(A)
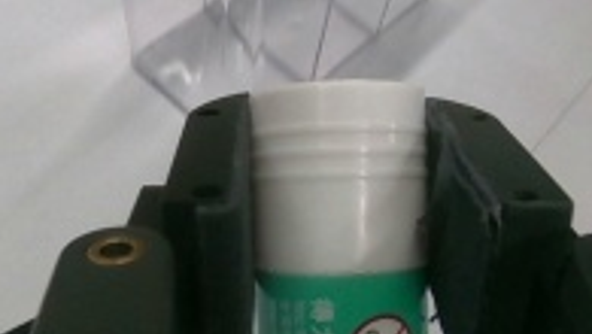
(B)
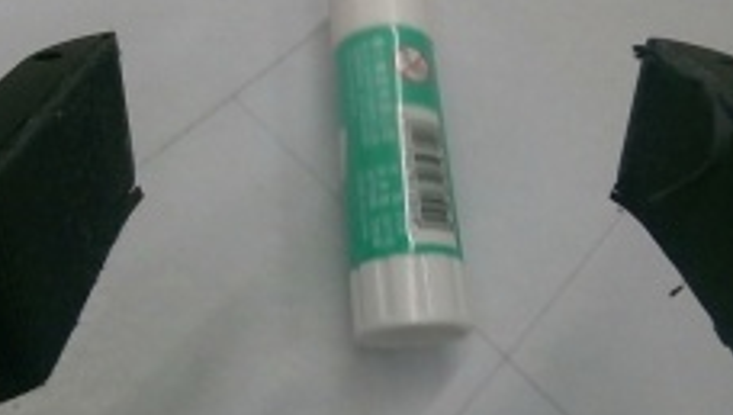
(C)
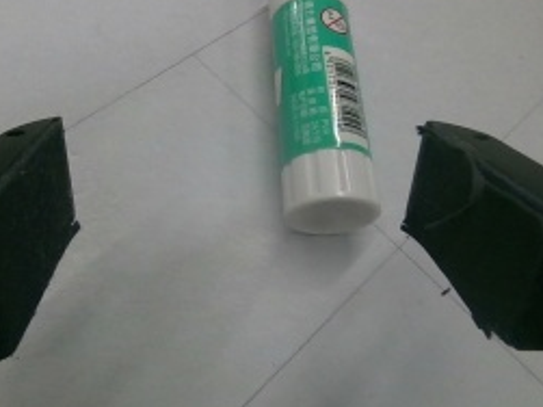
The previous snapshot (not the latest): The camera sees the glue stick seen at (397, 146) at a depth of 0.152 m.
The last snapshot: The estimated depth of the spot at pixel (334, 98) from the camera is 0.130 m.
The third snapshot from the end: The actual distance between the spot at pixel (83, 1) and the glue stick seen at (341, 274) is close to 0.229 m.
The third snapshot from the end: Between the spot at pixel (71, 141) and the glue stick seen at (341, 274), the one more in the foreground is the glue stick seen at (341, 274).
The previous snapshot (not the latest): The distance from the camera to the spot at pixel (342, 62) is 0.167 m.
